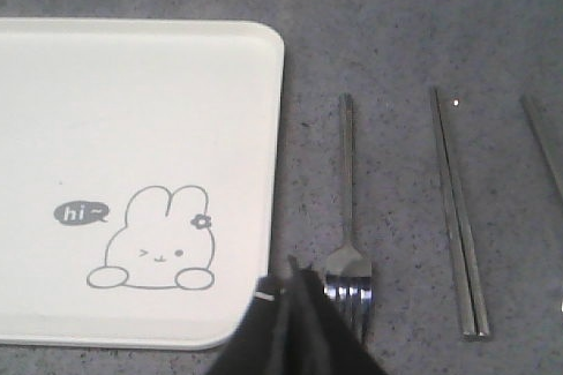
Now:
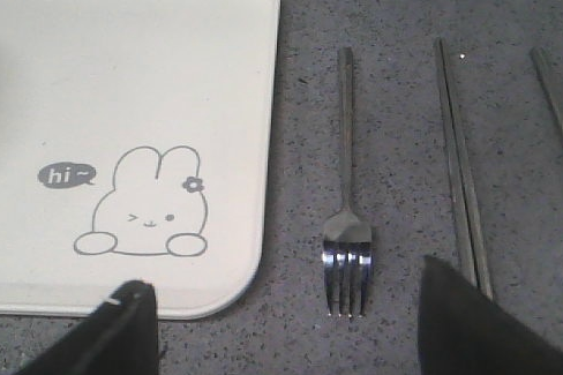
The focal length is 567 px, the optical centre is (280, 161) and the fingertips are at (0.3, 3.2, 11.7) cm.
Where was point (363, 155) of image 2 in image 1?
[363, 195]
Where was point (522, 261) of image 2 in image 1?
[516, 295]
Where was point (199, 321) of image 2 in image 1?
[206, 351]
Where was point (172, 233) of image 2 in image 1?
[181, 268]
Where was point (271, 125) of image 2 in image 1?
[276, 166]
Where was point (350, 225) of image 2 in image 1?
[351, 260]
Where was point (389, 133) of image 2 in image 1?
[388, 173]
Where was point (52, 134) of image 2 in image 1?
[67, 174]
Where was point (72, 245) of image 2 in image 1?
[85, 279]
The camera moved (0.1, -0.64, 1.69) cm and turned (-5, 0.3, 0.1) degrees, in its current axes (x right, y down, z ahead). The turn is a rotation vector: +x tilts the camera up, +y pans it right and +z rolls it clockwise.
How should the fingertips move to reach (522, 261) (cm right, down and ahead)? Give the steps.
Match in image 1: (516, 295)
Lens distortion: small
Corrected for the turn = (516, 295) rotated by (5, -0.3, -0.1) degrees = (509, 243)
Disparity in y = 243 − 261 = -18 px
Pixels from centre = 243 − 161 = 82 px
Depth = (focal length × move down − pixels from centre × move ahead) / disparity = (567 × (-0.64) − 82 × 1.69) / (-18) = (-362.88 − 138.58) / (-18) = -501.46 / (-18) = 27.9 cm
Right of the camera ≈ 11.8 cm
Down from the camera ≈ 4.8 cm
Offset = (right, down, depth) − fingertips = (11.8, 4.8, 27.9) − (0.3, 3.2, 11.7) = (11.5, 1.6, 16.2) cm
Between the fingers? no
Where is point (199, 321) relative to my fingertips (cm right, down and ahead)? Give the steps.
Match in image 1: (206, 351)
Lens distortion: small
Corrected for the turn = (206, 351) rotated by (5, -0.3, -0.1) degrees = (205, 298)
Disparity in y = 298 − 321 = -23 px
Pixels from centre = 298 − 161 = 137 px
Depth = (focal length × move down − pixels from centre × move ahead) / disparity = (567 × (-0.64) − 137 × 1.69) / (-23) = (-362.88 − 231.53) / (-23) = -594.41 / (-23) = 25.8 cm
Right of the camera = (x − centre x) × depth / focal length = (199 − 280) × 25.8 / 567 = -3.7 cm
Down from the camera = (y − centre y) × depth / focal length = (321 − 161) × 25.8 / 567 = 7.3 cm
Offset = (right, down, depth) − fingertips = (-3.7, 7.3, 25.8) − (0.3, 3.2, 11.7) = (-4.0, 4.1, 14.1) cm
Between the fingers? no
